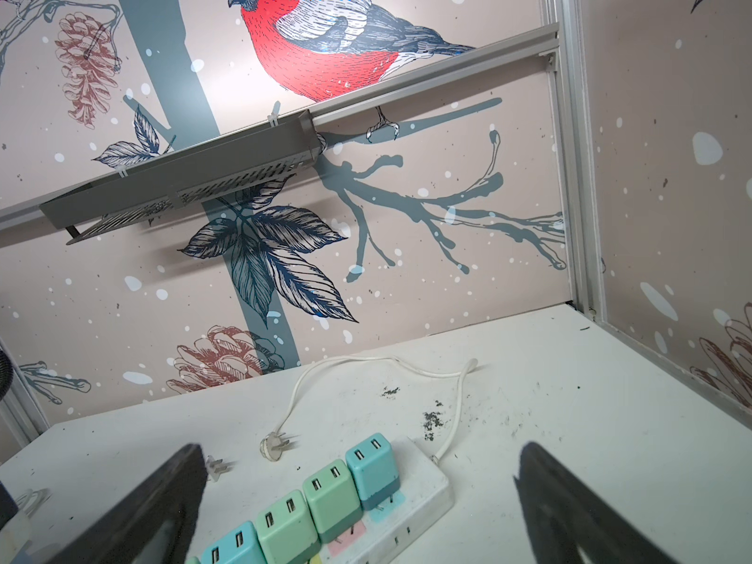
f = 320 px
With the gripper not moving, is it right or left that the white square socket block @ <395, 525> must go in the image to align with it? Left.
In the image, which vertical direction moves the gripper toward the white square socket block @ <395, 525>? Down.
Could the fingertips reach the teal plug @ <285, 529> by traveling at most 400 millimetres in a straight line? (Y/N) Y.
